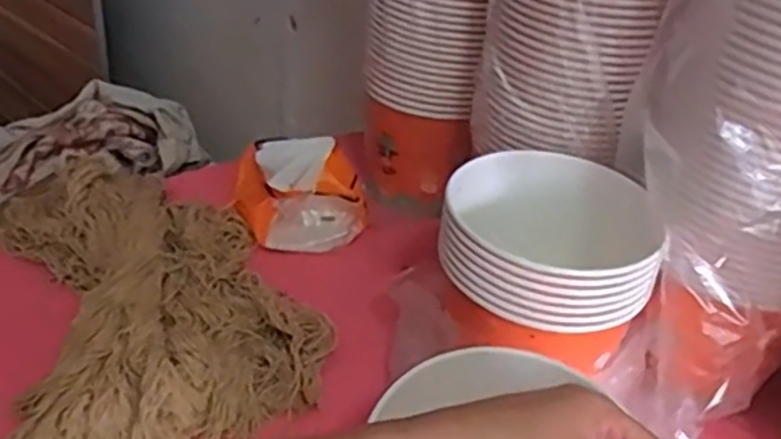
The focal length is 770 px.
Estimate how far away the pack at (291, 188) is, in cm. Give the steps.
Edge pixels: (232, 204), (365, 203)
Physical size ≈ 13.9 cm
Apparent size = √((365 − 232)² + (204 − 203)²) = 133 px
Distance from the camera = focal length × physical size / apparent size = 770 × 13.9 / 133 = 80.5 cm
